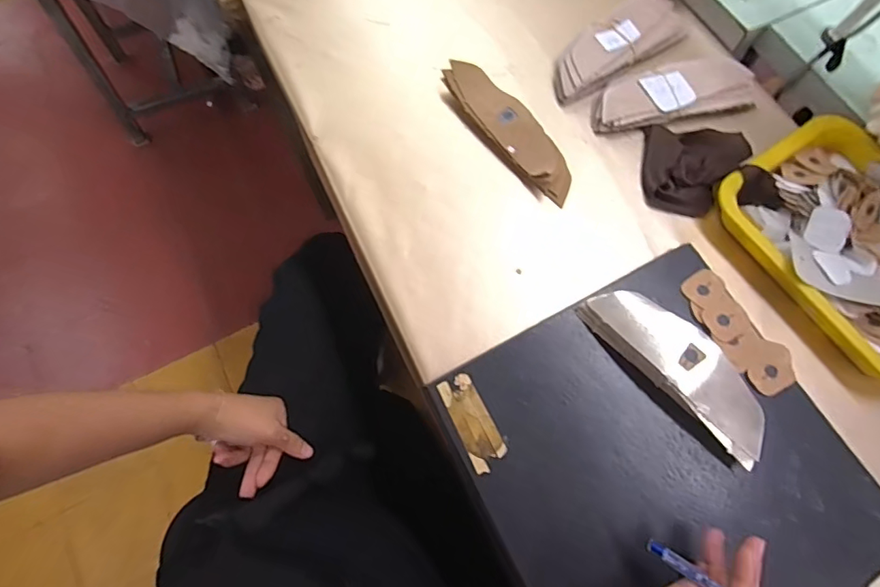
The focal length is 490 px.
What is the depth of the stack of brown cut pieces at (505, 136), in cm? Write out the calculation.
Edge pixels: (449, 62), (568, 192)
Real size ~ 20.3 cm
Size in pixels = sqrt((568 - 449)**2 + (192 - 62)**2) = 176 px
Depth = focal length * real size / size in pixels = 490 * 20.3 / 176 = 56.5 cm
